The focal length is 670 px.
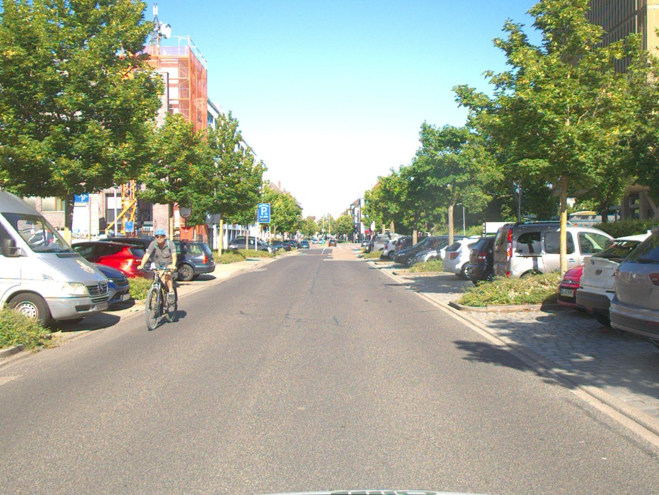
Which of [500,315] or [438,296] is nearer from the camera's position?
[500,315]

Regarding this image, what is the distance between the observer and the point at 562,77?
13.7 meters

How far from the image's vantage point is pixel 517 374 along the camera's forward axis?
7.50m

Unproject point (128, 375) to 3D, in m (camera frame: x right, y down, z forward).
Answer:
(-2.30, 1.39, 7.69)

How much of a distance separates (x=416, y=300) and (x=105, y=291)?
24.3 feet

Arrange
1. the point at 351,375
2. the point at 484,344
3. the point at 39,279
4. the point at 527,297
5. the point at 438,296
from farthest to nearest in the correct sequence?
the point at 438,296, the point at 527,297, the point at 39,279, the point at 484,344, the point at 351,375

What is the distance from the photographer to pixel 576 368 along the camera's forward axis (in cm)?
760

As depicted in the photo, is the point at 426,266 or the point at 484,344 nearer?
the point at 484,344

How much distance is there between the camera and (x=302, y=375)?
7.40 metres

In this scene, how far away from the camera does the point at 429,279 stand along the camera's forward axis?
23.5m

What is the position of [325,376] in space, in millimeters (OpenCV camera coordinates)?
(-42, 1338, 7234)

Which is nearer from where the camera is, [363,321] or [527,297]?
[363,321]

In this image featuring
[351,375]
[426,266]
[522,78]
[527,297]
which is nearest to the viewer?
[351,375]

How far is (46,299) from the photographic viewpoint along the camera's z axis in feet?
37.1

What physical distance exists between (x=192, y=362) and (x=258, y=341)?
1780 millimetres

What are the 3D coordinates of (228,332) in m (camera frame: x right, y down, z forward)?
(-1.65, 1.33, 10.92)

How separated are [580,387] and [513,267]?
9972mm

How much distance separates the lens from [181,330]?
37.4ft

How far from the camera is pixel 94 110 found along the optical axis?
1932cm

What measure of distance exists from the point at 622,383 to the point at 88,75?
13659mm

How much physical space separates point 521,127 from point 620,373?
8.65 m

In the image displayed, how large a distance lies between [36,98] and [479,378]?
1347 centimetres

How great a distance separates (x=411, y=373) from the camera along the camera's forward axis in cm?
741
